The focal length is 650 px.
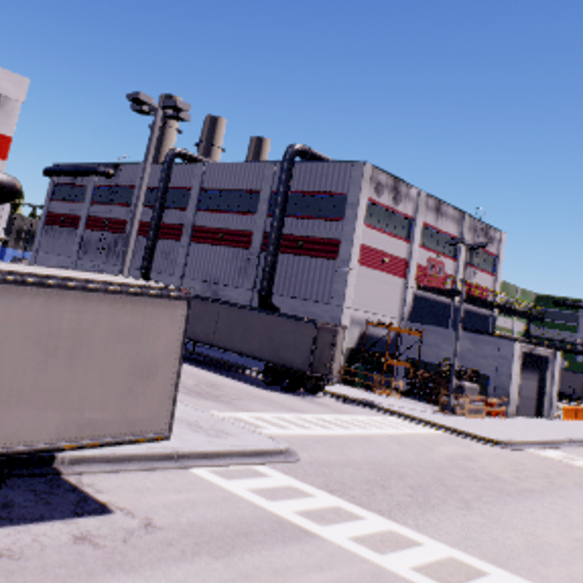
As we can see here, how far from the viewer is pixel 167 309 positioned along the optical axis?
1257 centimetres

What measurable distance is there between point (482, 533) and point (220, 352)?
1312 inches

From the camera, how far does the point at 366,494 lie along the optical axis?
18.9 m

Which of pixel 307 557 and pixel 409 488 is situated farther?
pixel 409 488

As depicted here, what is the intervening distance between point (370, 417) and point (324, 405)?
2.33 meters

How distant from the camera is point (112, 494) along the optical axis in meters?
13.9

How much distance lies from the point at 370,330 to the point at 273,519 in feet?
111

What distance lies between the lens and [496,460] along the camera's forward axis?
2991cm

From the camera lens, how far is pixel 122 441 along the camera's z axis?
12142 millimetres

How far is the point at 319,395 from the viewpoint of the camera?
128 feet

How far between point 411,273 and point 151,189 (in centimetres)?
2454

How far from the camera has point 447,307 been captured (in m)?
57.3

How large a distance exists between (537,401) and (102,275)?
145 feet

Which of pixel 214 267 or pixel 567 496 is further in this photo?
pixel 214 267

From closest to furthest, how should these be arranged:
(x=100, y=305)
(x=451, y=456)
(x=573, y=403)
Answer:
(x=100, y=305), (x=451, y=456), (x=573, y=403)

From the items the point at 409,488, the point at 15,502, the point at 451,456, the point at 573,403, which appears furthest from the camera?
the point at 573,403

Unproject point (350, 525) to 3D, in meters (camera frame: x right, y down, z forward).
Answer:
(1.14, 4.90, 15.87)

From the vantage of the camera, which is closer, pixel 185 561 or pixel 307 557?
pixel 185 561

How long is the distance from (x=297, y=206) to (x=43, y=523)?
38.7 m

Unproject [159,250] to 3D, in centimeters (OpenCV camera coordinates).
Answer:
(-1186, -374, 5713)

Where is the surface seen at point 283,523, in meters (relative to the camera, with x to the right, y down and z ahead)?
(-0.30, 4.62, 14.82)

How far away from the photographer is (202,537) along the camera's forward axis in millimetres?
12827

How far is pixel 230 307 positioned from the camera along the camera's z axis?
4066cm
